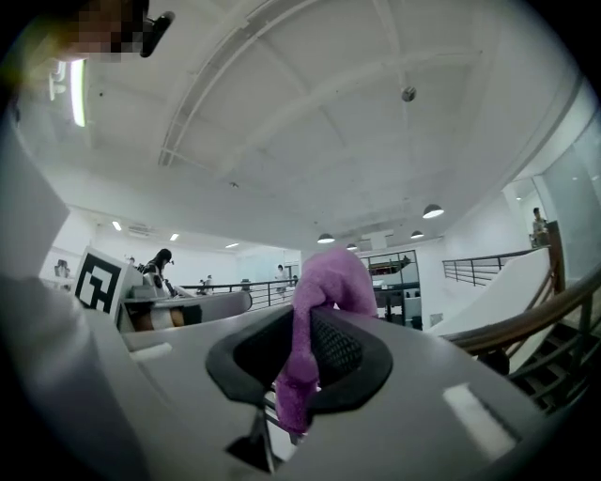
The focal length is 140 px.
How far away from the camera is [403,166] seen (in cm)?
291.5

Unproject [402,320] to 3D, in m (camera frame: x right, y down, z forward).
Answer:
(4.942, 4.277, 5.667)

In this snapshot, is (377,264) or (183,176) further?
(377,264)

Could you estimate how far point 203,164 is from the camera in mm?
2450

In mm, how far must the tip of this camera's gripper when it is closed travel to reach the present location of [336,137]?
3052

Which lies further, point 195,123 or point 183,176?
point 183,176

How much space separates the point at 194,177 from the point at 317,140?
270.6 cm

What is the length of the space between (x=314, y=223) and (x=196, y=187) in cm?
431.1

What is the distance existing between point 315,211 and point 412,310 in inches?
266.36

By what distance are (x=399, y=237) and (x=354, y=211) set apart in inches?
113.24

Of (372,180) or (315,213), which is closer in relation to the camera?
(372,180)

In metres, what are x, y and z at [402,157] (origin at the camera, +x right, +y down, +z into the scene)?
(2.271, -1.834, 2.643)

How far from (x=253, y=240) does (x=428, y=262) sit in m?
7.678

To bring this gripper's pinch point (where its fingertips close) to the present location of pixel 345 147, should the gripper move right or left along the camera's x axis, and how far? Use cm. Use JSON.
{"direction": "right", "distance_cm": 85.0}

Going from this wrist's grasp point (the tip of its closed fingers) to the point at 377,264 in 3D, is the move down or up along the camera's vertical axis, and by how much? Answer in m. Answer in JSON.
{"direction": "down", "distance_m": 1.476}

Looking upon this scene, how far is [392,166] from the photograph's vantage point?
9.743 feet

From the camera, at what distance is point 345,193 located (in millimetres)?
4139

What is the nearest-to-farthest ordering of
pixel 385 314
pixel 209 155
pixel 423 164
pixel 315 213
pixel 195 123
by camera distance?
pixel 195 123, pixel 209 155, pixel 423 164, pixel 315 213, pixel 385 314

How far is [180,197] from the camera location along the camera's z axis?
227.2cm

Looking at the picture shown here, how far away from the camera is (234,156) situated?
243.1 centimetres

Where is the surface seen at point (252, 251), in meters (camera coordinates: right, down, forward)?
(-2.846, 0.817, 7.384)

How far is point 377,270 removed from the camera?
703.4 centimetres

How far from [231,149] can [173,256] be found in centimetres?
599.1

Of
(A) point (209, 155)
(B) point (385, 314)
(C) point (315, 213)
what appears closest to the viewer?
(A) point (209, 155)

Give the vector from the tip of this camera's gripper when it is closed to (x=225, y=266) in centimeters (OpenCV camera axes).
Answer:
(-439.1, 162.9, 711.0)

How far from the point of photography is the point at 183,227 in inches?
91.60

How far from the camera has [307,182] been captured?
11.948 feet
